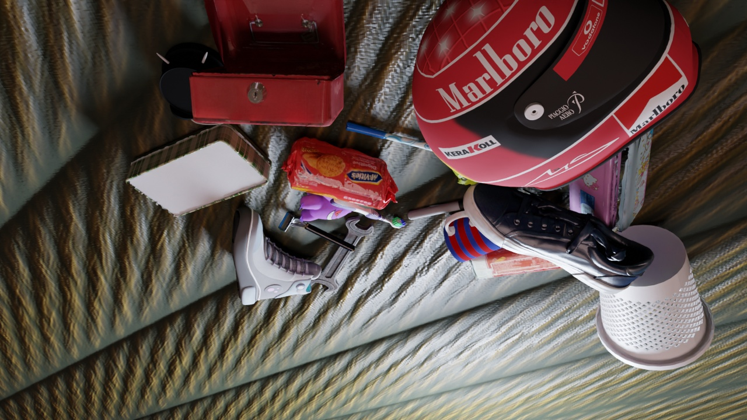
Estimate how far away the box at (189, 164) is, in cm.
82.8
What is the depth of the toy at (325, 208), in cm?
86.8
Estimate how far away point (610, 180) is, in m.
0.749
